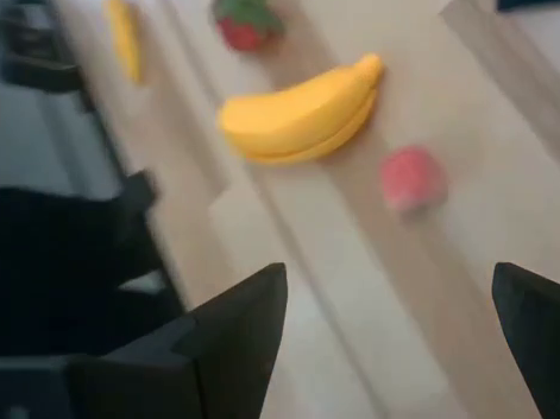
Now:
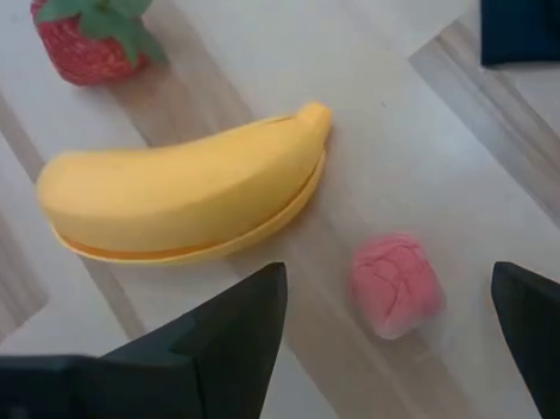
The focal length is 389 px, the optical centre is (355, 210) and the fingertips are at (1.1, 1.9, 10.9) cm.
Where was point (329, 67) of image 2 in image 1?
[384, 24]
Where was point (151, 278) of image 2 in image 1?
[279, 175]
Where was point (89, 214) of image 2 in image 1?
[242, 131]
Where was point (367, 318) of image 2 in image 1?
[387, 194]
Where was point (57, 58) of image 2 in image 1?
[224, 38]
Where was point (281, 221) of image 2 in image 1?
[342, 136]
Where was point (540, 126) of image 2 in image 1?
[538, 58]
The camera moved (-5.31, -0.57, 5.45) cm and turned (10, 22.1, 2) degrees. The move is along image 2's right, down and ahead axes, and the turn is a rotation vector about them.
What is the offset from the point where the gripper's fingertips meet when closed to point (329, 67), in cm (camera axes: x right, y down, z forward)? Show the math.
In image 1: (384, 24)
Lens distortion: small
Without the rotation = (384, 24) rotated by (-10, -22.1, -2) degrees = (227, 97)
Disparity in x = 227 − 329 = -102 px
Pixels from centre = 227 − 355 = -128 px
Depth = (focal length × move right − pixels from centre × move ahead) / disparity = (389 × (-5.31) − (-128) × 5.45) / (-102) = (-2065.59 − (-697.6)) / (-102) = -1367.99 / (-102) = 13.4 cm
Right of the camera = (x − centre x) × depth / focal length = (329 − 355) × 13.4 / 389 = -0.9 cm
Down from the camera = (y − centre y) × depth / focal length = (67 − 210) × 13.4 / 389 = -4.9 cm
From the fingertips = (right, down, depth) − fingertips = (-0.9, -4.9, 13.4) − (1.1, 1.9, 10.9) = (-2.0, -6.8, 2.5) cm
Is that point where the fingertips would close? no
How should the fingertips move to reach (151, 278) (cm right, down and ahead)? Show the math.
In image 1: (279, 175)
Lens distortion: small
Without the rotation = (279, 175) rotated by (-10, -22.1, -2) degrees = (100, 250)
Disparity in x = 100 − 151 = -51 px
Pixels from centre = 100 − 355 = -255 px
Depth = (focal length × move right − pixels from centre × move ahead) / disparity = (389 × (-5.31) − (-255) × 5.45) / (-51) = (-2065.59 − (-1389.75)) / (-51) = -675.84 / (-51) = 13.3 cm
Right of the camera = (x − centre x) × depth / focal length = (151 − 355) × 13.3 / 389 = -7.0 cm
Down from the camera = (y − centre y) × depth / focal length = (278 − 210) × 13.3 / 389 = 2.3 cm
From the fingertips = (right, down, depth) − fingertips = (-7.0, 2.3, 13.3) − (1.1, 1.9, 10.9) = (-8.1, 0.4, 2.4) cm
Is that point where the fingertips would close? no
